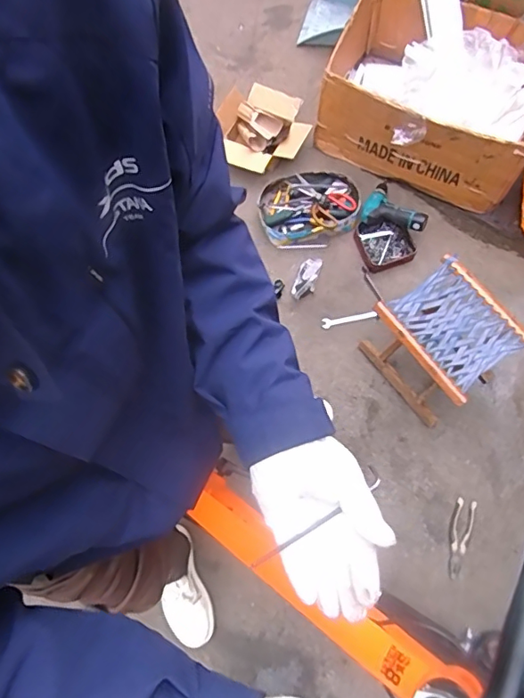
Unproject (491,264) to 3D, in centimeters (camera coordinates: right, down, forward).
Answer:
(70.0, -25.7, 155.2)

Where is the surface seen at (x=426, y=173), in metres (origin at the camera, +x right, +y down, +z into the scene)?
(0.512, -0.548, 1.575)

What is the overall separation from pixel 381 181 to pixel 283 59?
692 mm

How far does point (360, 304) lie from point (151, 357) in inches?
48.00

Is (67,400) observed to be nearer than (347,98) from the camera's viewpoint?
Yes

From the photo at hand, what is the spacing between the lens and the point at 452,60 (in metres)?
1.520

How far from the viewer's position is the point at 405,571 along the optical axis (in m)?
1.327

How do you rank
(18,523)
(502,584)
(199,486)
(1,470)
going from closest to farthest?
(1,470) < (18,523) < (199,486) < (502,584)

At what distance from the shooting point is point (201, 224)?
0.436 metres

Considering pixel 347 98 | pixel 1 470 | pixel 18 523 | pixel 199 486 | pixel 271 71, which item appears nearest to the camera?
pixel 1 470

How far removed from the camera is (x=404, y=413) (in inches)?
55.36

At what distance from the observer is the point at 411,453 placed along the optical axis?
54.37 inches

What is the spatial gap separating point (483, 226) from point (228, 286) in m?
1.391

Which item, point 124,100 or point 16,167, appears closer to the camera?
point 16,167

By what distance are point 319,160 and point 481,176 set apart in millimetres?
524

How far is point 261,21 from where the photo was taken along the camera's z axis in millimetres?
2019

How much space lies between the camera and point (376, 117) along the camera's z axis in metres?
1.478

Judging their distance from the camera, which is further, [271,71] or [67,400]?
[271,71]

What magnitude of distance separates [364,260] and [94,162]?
1368 mm

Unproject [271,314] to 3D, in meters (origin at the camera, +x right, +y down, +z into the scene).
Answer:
(0.009, -0.032, 0.481)

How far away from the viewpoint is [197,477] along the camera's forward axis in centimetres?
55.5

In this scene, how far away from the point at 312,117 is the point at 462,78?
0.490 metres

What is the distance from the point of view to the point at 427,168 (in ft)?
5.115
